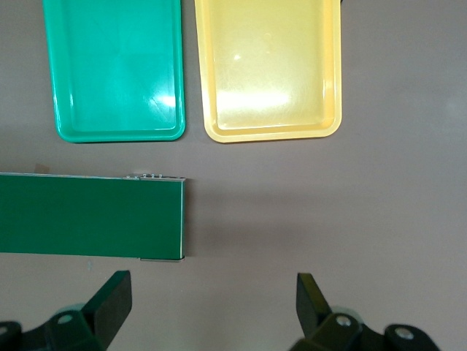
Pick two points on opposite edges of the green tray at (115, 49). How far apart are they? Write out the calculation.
Real size: about 25.0 cm
Opposite edges: (51, 71), (182, 68)
Size in the image = sqrt((182 - 51)^2 + (71 - 68)^2) = 131 px
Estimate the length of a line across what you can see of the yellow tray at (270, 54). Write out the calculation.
Real size: about 26.5 cm
Opposite edges: (200, 71), (340, 69)
Size in the image = sqrt((340 - 200)^2 + (71 - 69)^2) = 140 px
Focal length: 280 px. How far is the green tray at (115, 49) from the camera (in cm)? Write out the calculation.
Distance = focal length * real size / size in the image = 280 * 25.0 / 131 = 53.4 cm
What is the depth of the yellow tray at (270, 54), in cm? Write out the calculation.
Distance = focal length * real size / size in the image = 280 * 26.5 / 140 = 53.0 cm
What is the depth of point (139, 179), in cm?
51.6
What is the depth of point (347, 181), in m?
0.581
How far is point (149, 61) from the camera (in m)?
0.552
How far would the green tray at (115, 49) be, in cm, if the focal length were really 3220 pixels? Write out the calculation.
Distance = focal length * real size / size in the image = 3220 * 25.0 / 131 = 614.5 cm
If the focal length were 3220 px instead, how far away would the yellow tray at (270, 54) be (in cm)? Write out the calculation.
Distance = focal length * real size / size in the image = 3220 * 26.5 / 140 = 609.5 cm
